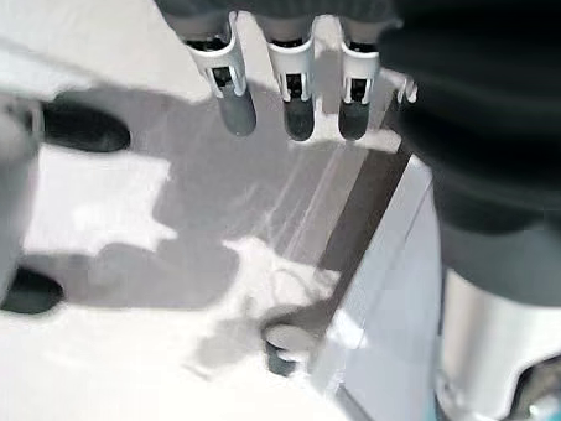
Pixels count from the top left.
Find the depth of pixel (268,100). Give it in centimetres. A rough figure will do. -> Depth: 68 centimetres.
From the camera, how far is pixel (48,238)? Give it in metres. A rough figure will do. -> Pixel (48,238) sits about 0.61 metres away.
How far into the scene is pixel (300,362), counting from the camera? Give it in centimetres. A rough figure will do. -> Approximately 68 centimetres.
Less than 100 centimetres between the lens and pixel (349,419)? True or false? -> true
